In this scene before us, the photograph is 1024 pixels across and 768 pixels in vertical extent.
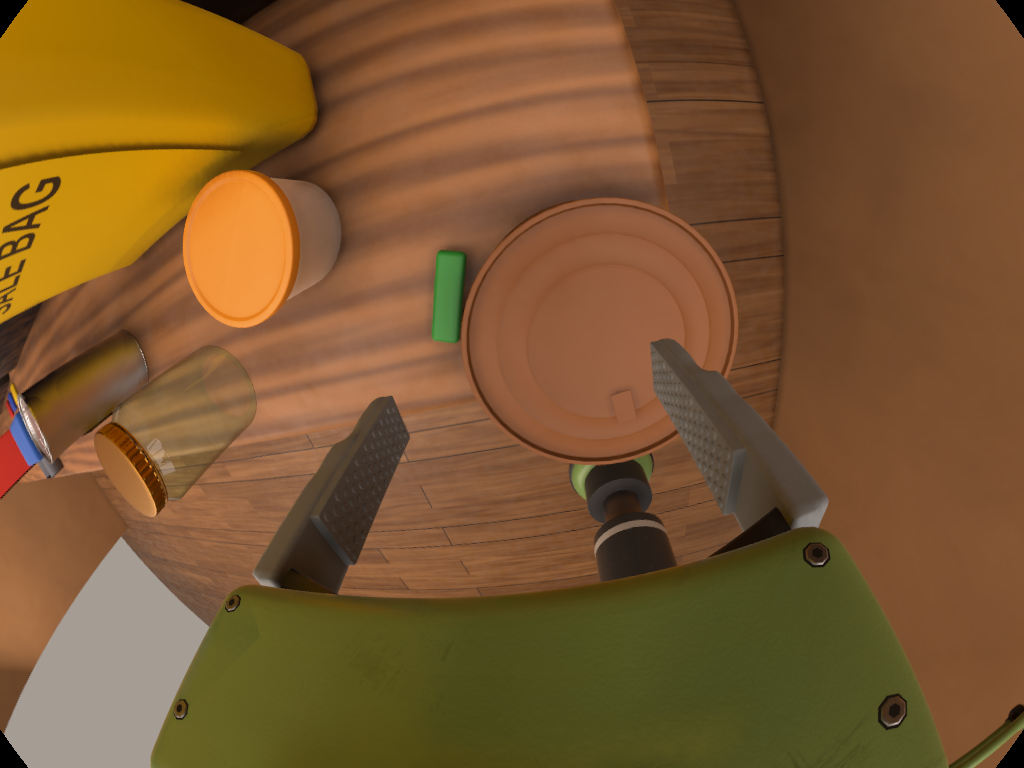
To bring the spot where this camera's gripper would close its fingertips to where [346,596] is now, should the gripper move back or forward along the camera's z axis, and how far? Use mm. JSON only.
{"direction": "back", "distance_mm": 96}

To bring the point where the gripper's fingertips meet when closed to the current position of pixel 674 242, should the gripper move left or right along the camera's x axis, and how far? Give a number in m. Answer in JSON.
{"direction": "right", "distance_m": 0.091}

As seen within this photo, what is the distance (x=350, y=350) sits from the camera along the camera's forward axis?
11.56 inches

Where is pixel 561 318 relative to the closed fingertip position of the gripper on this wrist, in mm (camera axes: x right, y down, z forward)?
(26, -43, 72)

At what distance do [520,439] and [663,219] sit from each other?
0.170 meters

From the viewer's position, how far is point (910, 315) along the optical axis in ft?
1.578

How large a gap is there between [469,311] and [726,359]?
173 millimetres

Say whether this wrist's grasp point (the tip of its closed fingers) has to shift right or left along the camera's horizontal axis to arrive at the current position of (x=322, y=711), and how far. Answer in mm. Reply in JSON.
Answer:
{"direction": "left", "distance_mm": 28}

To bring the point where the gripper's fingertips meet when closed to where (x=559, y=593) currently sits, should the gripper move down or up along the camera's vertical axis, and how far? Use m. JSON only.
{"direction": "down", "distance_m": 0.024}

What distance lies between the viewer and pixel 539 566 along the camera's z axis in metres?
1.677

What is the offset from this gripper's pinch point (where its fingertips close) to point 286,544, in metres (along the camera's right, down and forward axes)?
(-0.062, 0.037, -0.069)

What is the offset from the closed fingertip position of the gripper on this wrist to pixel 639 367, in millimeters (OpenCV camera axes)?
(79, -14, 85)

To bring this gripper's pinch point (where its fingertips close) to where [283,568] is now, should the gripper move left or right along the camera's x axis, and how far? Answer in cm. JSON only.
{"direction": "left", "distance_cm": 6.0}

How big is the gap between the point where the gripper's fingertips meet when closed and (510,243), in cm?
9.7

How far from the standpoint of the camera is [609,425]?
0.826 feet

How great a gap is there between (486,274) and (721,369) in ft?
0.554

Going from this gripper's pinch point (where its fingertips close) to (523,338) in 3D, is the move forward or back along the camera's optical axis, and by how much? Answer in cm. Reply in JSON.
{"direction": "forward", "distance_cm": 7.9}

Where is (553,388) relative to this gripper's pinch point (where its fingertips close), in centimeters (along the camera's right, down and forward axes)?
(2.3, -0.1, 9.4)

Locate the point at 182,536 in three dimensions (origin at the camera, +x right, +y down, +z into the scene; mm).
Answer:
(-2603, 1205, 1944)

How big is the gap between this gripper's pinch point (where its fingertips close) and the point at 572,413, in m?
0.109
